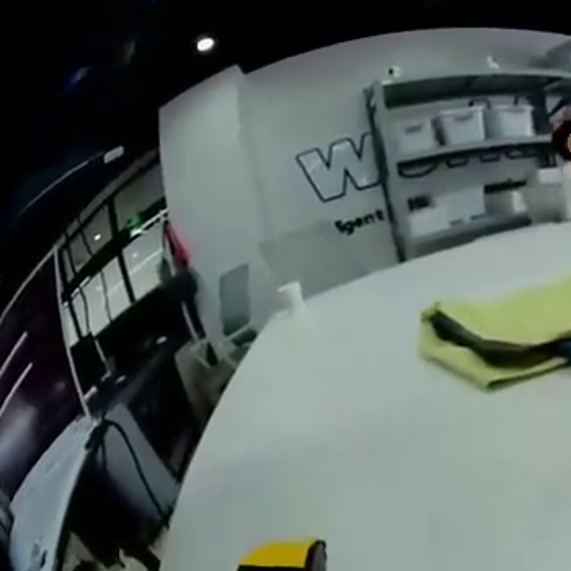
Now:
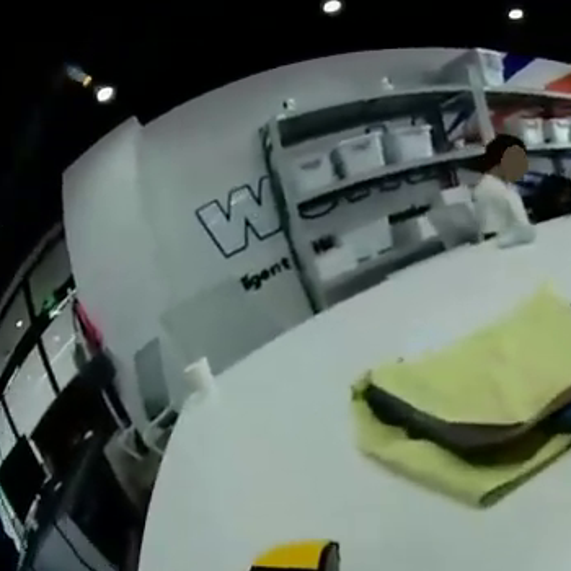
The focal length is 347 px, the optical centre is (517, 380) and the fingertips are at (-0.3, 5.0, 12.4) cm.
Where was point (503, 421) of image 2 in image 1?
[520, 342]
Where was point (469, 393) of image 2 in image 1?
[504, 323]
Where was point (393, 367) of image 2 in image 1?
[457, 302]
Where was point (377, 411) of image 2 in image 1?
[437, 329]
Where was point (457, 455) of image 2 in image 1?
[482, 358]
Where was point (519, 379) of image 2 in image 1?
[543, 319]
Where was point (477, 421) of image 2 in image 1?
[503, 340]
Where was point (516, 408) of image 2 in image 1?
[532, 336]
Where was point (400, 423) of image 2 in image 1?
[450, 337]
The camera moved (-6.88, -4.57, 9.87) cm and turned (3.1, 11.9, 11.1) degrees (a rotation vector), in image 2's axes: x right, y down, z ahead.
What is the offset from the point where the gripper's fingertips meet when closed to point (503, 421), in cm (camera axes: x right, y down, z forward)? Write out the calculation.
Match in image 1: (520, 342)
Lens distortion: small
Without the rotation = (520, 342) rotated by (-3.1, -11.9, -11.1) degrees = (442, 367)
Shift in x = 442 - 503 = -61 px
Pixels from centre = 442 - 517 = -75 px
Depth = (focal length × move right - pixels from centre × move ahead) / shift = (347 × (-6.88) - (-75) × 9.87) / (-61) = (-2387.36 - (-740.25)) / (-61) = -1647.11 / (-61) = 27.0 cm
Right of the camera = (x - centre x) × depth / focal length = (503 - 517) × 27.0 / 347 = -1.1 cm
Down from the camera = (y - centre y) × depth / focal length = (421 - 380) × 27.0 / 347 = 3.2 cm
From the fingertips = (right, down, depth) - fingertips = (-1.1, 3.2, 27.0) - (-0.3, 5.0, 12.4) = (-0.8, -1.8, 14.6) cm
Would the fingertips close on that exact spot? no
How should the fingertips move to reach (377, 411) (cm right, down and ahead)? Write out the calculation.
Match in image 1: (437, 329)
Lens distortion: too large to triangulate
Depth by eye ≈ 32.5 cm
Right of the camera ≈ -13.9 cm
Down from the camera ≈ 3.1 cm
From the fingertips = (right, down, depth) - fingertips = (-13.9, 3.1, 32.5) - (-0.3, 5.0, 12.4) = (-13.6, -1.9, 20.1) cm
Would the fingertips close on that exact spot? no
